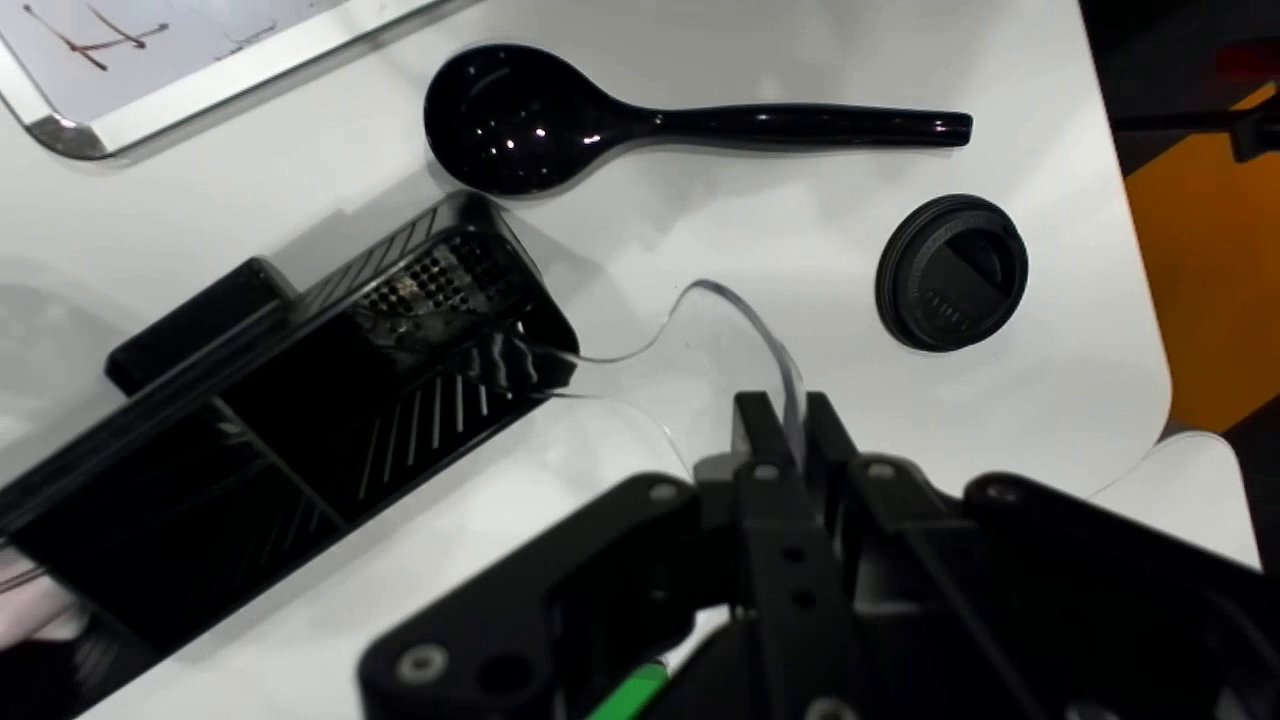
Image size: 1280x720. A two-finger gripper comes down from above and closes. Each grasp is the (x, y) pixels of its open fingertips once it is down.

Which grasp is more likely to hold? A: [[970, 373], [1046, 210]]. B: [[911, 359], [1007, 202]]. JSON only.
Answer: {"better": "B", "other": "slips"}

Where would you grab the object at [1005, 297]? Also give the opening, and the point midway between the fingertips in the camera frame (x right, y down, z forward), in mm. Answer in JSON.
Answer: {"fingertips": [[912, 356], [984, 186]], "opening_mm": 90, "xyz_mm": [152, -45, 370]}

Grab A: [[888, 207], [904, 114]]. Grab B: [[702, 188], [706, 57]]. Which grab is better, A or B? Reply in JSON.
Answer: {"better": "B", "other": "finger_hits_object"}

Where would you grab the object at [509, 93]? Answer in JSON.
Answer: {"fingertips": [[651, 181], [661, 71]]}

